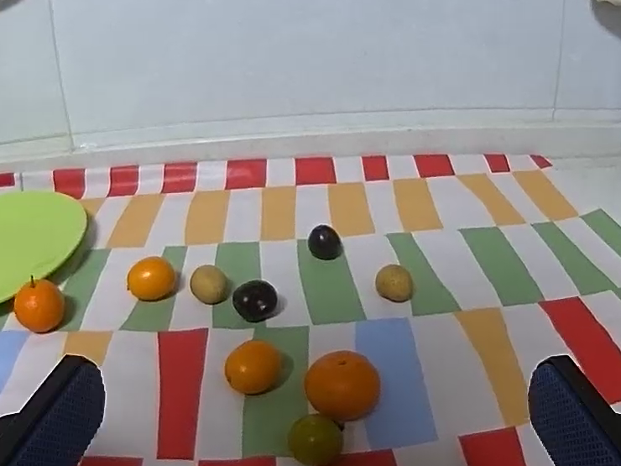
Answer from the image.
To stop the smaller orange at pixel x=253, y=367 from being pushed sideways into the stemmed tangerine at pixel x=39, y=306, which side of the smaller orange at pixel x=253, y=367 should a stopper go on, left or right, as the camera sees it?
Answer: left
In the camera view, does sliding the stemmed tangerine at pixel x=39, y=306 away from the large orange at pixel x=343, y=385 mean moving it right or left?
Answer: left
